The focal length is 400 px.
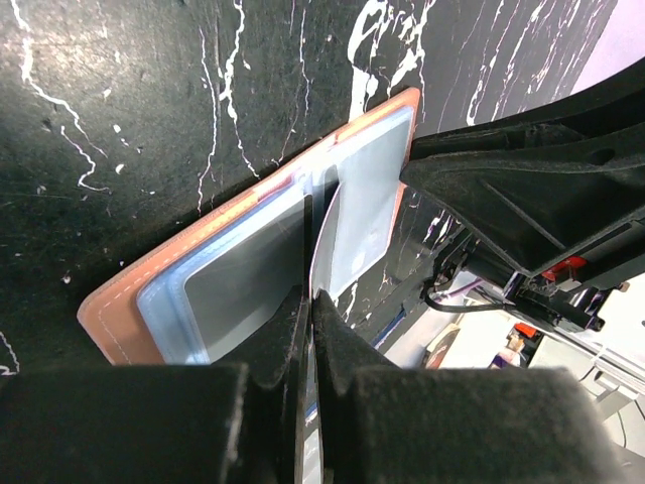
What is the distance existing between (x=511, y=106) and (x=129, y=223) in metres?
0.33

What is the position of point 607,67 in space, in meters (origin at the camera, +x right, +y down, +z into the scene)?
(0.410, -0.250, 0.549)

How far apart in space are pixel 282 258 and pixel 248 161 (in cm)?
4.5

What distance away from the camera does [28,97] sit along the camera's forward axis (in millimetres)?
68

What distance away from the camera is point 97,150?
0.08 metres

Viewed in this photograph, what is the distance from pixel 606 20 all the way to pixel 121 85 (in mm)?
605

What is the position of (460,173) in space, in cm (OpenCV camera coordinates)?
(6.6, -3.2, 17.9)

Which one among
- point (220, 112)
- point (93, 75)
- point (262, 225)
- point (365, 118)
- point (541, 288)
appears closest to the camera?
point (93, 75)

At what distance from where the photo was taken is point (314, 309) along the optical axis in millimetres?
122

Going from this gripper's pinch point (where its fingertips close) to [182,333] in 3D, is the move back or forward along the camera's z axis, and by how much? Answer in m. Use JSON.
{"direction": "back", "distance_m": 0.028}

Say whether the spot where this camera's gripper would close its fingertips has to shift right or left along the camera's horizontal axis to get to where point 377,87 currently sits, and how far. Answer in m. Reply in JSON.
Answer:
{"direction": "right", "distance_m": 0.026}

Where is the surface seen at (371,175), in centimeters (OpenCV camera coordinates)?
(2.5, -3.1, 17.6)

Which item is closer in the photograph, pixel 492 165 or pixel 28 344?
pixel 28 344

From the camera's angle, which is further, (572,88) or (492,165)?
(572,88)

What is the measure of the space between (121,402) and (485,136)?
186mm

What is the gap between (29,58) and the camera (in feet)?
0.22

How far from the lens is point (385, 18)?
0.445 ft

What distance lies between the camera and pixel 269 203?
0.419 ft

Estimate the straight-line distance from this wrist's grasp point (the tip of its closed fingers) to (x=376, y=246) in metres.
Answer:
0.09

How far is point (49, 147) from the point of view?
0.246ft

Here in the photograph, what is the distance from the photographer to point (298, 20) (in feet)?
0.35

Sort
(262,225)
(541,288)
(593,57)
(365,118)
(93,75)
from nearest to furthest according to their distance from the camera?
(93,75) < (262,225) < (365,118) < (541,288) < (593,57)

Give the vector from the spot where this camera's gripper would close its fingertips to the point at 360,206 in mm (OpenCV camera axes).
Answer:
(23, -37, 33)

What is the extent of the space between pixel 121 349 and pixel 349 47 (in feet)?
0.38

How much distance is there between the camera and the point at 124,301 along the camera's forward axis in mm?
99

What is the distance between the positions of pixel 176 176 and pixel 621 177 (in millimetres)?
158
